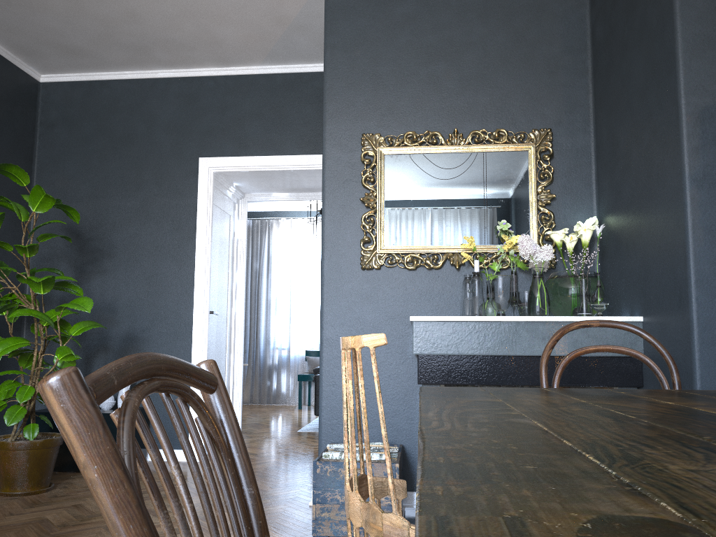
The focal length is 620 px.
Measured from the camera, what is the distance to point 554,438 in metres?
0.71

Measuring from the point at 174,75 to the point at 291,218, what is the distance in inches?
179

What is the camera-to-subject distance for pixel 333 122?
3536 mm

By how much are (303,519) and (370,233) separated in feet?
4.95

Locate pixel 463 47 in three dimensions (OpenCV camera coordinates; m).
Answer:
(0.60, -1.31, 3.51)

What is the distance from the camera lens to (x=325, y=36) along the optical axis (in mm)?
3600

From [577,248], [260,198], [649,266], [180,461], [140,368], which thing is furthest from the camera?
[260,198]

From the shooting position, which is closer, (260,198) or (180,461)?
(180,461)

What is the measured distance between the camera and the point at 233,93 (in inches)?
190

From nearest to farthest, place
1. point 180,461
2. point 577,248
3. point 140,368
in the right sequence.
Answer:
1. point 140,368
2. point 577,248
3. point 180,461

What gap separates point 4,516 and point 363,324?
201cm

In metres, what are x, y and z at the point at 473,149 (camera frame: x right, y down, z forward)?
(0.64, -0.71, 3.41)

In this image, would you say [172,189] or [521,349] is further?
[172,189]

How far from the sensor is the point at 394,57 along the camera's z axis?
11.6 ft

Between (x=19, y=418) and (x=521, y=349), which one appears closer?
(x=521, y=349)

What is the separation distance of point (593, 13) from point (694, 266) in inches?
72.9

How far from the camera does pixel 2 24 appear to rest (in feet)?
13.8

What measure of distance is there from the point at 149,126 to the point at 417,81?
2.40 metres

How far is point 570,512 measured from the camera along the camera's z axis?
0.38m

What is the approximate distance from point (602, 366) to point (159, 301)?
3277mm

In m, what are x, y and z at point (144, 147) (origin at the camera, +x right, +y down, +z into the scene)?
(-1.67, -1.02, 4.86)

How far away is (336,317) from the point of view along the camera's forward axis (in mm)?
3409

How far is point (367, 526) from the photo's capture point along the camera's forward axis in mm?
1049
